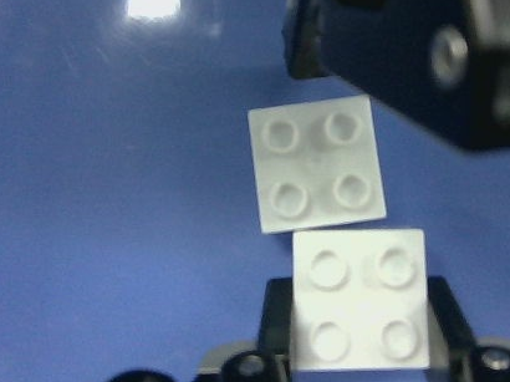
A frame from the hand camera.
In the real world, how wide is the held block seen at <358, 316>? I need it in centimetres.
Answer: about 3.2 cm
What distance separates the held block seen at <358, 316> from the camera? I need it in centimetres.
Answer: about 13.7 cm
